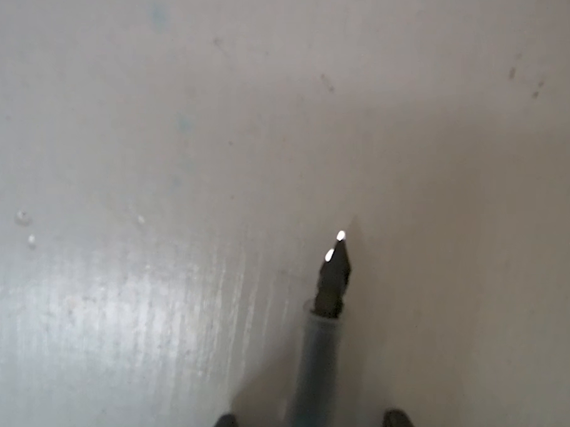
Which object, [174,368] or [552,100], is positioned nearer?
[552,100]

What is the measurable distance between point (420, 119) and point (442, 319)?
0.04 meters

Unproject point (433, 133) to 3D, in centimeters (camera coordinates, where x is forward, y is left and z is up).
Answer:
(8.1, -3.0, 1.5)

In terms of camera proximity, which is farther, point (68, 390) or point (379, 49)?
point (68, 390)

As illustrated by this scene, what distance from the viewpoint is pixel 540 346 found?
0.295ft

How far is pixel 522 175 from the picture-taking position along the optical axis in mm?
82

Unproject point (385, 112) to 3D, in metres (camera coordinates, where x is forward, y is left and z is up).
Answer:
(0.081, -0.020, 0.019)

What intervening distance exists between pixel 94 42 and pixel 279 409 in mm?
83

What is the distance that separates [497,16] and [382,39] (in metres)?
0.02

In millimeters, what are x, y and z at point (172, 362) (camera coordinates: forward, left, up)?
(97, 25, -31)

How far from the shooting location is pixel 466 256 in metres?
0.09

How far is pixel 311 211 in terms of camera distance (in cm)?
8.7

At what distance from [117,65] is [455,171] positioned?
69 millimetres

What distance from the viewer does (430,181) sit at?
0.274 ft

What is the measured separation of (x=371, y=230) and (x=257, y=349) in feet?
0.12

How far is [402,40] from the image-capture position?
7.7 centimetres

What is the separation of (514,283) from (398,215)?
0.03m

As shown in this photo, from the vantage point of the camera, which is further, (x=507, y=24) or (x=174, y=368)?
(x=174, y=368)

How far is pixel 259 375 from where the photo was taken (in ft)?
0.32

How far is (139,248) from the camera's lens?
0.298 ft

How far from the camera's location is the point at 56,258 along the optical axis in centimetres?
9.2
